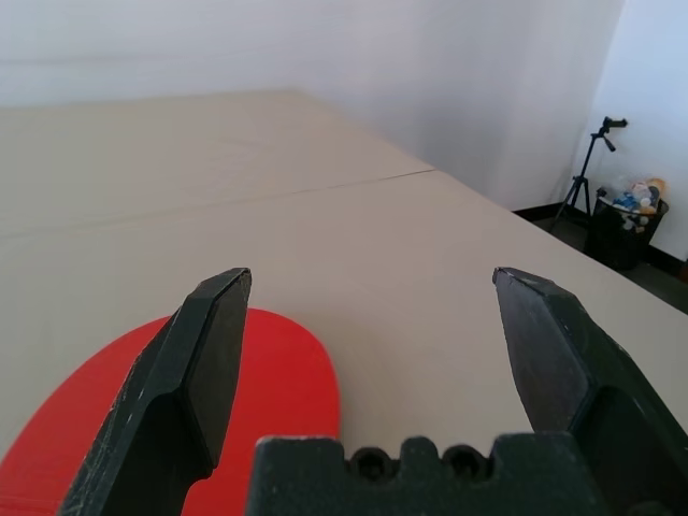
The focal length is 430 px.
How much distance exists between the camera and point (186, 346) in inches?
3.26

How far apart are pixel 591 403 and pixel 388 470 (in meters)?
0.043

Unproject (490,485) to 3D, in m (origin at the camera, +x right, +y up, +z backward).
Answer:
(0.020, -0.031, -0.056)

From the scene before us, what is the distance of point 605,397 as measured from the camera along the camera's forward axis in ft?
0.250

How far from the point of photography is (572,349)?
83mm

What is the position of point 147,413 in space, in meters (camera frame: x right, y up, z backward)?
(-0.032, -0.026, -0.071)

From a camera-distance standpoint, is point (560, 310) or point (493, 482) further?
point (560, 310)

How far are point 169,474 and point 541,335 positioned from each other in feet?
0.268

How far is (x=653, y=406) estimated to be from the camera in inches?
2.76

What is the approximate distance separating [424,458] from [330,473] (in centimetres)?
1.3

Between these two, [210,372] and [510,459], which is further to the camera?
[210,372]

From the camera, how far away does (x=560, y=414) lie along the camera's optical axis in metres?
0.085

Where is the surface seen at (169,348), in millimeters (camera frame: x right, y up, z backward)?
(-33, -18, -83)

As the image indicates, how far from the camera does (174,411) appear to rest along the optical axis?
0.077 metres

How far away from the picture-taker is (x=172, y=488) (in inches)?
3.02

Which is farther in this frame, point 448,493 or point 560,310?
point 560,310

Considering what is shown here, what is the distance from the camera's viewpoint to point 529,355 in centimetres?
10.0

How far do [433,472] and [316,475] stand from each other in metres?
0.016

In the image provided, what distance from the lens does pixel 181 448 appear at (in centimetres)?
8.1
